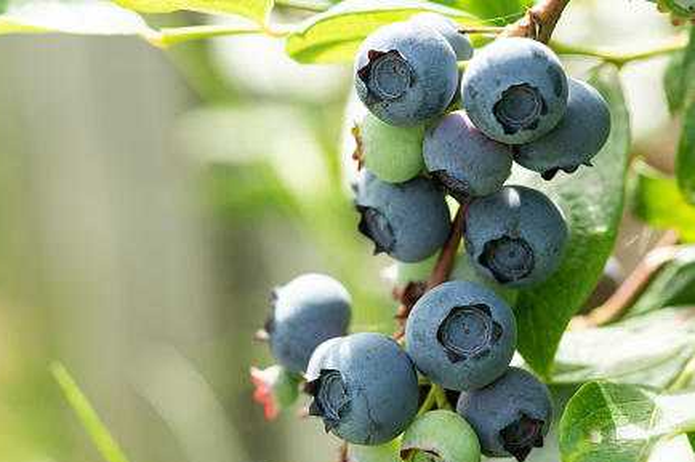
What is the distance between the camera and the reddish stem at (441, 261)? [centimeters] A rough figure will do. 18
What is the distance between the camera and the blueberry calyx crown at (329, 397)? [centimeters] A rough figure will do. 17
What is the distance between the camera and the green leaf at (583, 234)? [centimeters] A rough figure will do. 19
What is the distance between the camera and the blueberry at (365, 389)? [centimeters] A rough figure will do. 16
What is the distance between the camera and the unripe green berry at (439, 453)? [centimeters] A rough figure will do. 17
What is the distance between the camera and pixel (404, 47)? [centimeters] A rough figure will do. 16
